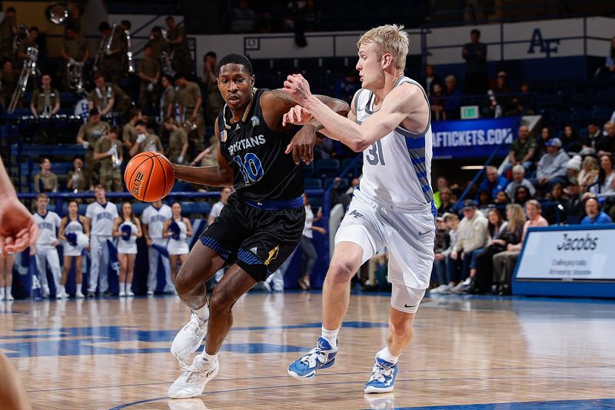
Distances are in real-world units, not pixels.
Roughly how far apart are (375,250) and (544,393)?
1299 mm

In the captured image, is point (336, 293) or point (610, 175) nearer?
point (336, 293)

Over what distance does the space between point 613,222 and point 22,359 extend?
31.2 feet

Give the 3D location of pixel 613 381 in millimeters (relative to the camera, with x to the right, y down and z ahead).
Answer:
(1949, 1128, 5891)

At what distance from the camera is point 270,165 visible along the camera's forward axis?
233 inches

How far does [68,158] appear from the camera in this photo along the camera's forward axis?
766 inches

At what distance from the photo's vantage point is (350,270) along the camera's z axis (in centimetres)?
544

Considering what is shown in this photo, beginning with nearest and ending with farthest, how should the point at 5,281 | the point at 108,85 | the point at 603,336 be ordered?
the point at 603,336 < the point at 5,281 < the point at 108,85

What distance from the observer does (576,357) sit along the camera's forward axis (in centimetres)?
723

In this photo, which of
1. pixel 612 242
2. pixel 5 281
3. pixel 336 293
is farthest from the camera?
pixel 5 281

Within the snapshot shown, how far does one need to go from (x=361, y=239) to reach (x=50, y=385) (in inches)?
89.4

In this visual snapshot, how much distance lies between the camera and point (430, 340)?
8664 mm

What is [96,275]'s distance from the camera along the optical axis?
17.1 meters

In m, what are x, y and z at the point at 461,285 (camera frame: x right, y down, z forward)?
(2.64, 1.38, 15.82)

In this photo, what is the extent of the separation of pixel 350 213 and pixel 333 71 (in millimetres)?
17541

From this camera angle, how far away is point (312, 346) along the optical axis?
8.24m

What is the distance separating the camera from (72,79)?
20938 mm

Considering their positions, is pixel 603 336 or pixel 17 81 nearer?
pixel 603 336

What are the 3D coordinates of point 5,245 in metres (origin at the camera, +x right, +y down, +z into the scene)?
(-0.86, 0.12, 2.64)

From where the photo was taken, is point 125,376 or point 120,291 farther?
point 120,291

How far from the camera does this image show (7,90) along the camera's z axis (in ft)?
66.1

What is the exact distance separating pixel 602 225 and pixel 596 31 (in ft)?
35.6

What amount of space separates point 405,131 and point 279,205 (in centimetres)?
95
